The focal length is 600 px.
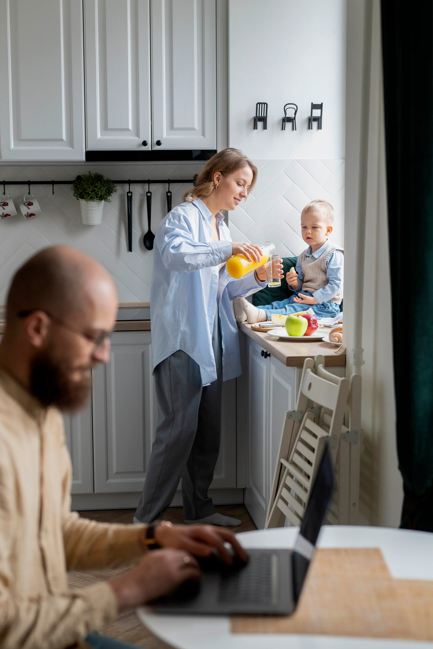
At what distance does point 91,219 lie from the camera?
10.6ft

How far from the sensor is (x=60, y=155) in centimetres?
298

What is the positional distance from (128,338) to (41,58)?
1.45m

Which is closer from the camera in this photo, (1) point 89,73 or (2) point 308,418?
(2) point 308,418

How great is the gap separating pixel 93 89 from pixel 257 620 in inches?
108

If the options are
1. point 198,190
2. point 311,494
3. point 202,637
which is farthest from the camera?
point 198,190

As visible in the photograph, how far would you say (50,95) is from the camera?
295cm

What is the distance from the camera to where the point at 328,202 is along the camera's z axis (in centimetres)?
306

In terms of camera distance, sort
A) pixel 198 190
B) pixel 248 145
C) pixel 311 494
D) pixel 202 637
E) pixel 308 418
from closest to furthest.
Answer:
pixel 202 637 < pixel 311 494 < pixel 308 418 < pixel 198 190 < pixel 248 145

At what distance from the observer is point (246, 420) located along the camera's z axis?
287 cm

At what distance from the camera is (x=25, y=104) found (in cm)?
295

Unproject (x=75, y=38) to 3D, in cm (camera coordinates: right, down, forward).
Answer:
(-69, -140, 292)

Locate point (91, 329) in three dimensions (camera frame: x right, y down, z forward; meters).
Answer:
(-0.17, 0.01, 0.83)

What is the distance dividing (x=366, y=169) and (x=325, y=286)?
1.12 meters

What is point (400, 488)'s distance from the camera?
159 centimetres

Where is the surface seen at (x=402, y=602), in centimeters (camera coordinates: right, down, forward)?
(27, 40, 86)

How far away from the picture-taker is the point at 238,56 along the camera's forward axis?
116 inches

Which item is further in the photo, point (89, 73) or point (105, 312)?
point (89, 73)

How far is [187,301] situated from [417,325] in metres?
1.23

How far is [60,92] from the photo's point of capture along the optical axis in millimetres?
2951

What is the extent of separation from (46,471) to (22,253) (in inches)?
104

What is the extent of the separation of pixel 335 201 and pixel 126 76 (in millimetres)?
1225

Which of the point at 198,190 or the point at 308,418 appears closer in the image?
the point at 308,418
